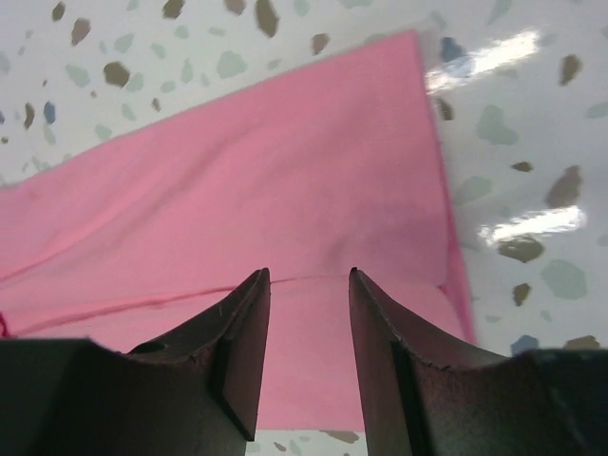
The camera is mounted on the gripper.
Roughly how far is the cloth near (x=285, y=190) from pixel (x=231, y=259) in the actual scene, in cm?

6 cm

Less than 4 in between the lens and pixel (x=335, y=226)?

No

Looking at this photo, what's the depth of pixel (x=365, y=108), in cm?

20 cm

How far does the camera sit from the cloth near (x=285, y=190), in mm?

226 mm

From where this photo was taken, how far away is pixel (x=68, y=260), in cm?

30 cm

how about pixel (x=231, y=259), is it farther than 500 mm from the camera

No

